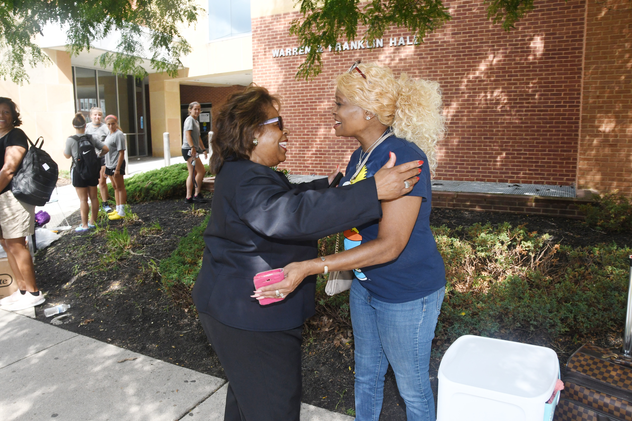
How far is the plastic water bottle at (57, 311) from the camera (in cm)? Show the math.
Edges: (44, 313), (70, 305)
Physical size ≈ 27.7 cm
Size in pixels = √((70 - 44)² + (313 - 305)²) = 27 px
Focal length ≈ 460 px
Distance = focal length · physical size / size in pixels = 460 · 27.7 / 27 = 471.9 cm
